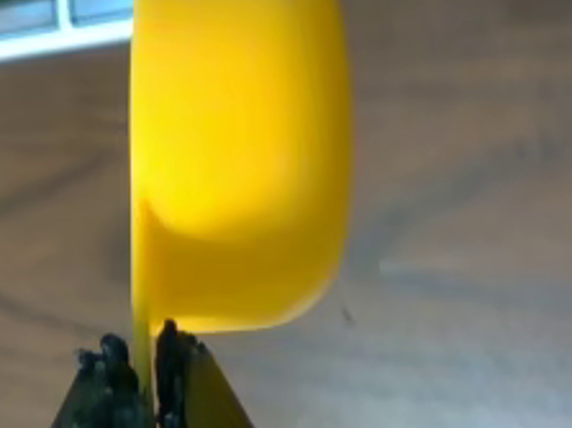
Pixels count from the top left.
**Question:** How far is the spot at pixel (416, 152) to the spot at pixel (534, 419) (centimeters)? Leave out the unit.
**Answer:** 9.0

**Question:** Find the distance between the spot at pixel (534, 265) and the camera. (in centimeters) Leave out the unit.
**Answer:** 28.1

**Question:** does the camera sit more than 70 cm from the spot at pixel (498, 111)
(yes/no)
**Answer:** no

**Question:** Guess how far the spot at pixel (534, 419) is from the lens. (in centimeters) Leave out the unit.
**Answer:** 28.3

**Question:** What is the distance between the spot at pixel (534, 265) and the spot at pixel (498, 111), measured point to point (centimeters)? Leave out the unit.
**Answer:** 5.0

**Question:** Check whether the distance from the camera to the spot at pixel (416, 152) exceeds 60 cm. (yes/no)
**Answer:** no

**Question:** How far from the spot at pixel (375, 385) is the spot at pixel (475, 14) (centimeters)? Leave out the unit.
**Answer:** 12.9

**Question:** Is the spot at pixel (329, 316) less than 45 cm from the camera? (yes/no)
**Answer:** yes

